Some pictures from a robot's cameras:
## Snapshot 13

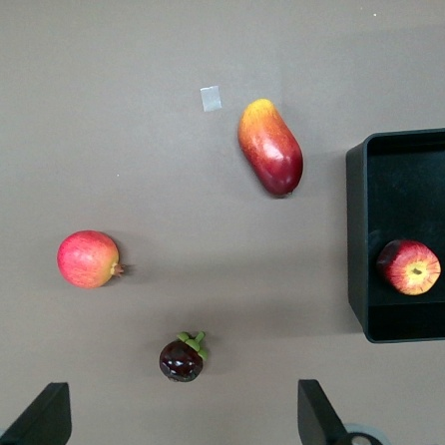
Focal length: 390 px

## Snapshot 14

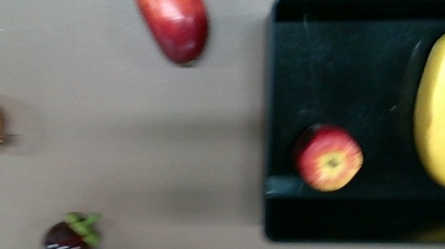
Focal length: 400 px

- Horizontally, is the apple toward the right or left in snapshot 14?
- right
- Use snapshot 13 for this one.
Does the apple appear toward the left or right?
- right
